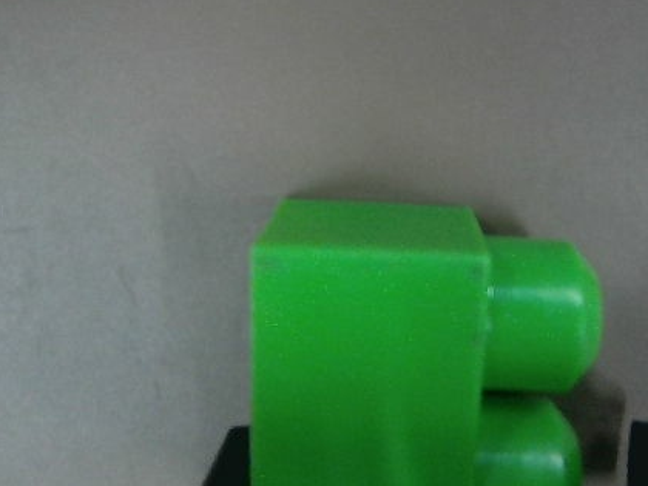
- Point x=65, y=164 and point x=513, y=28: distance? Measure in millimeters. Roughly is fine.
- 91 millimeters
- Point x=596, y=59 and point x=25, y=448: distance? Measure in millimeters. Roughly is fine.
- 146 millimeters
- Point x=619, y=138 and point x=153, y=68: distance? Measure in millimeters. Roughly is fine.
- 91 millimeters
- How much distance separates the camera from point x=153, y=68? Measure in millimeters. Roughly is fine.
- 139 millimeters
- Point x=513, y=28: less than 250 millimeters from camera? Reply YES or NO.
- YES
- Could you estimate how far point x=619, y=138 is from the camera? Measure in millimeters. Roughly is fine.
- 134 millimeters
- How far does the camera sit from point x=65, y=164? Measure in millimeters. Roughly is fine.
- 147 millimeters
